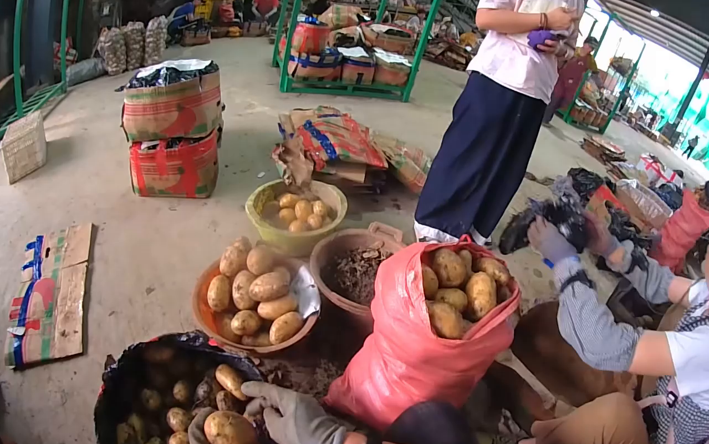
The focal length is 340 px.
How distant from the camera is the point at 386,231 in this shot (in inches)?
50.94

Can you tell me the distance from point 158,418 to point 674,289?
1.438 meters

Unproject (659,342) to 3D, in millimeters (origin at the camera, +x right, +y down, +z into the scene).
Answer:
(538, 206, 398)

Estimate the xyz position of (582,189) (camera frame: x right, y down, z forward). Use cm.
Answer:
(180.0, -31.2, 228.7)

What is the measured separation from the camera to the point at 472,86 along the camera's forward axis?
1.103 metres

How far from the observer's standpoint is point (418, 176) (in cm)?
165.3

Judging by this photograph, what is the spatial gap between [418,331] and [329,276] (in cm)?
62.8

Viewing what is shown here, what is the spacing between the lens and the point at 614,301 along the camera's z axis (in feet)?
3.647

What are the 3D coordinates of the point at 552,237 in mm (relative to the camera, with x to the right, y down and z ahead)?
(456, 28, 698)

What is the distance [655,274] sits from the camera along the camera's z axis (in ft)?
2.195

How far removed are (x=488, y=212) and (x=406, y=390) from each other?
3.148 feet

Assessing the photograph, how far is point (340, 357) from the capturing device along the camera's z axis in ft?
3.301

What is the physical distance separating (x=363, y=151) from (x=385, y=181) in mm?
192

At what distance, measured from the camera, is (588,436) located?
0.449 metres

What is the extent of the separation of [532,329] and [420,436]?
0.936 meters

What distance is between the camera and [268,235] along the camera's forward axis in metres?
1.267

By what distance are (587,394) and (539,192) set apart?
1706 mm

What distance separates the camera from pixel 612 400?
0.441 metres
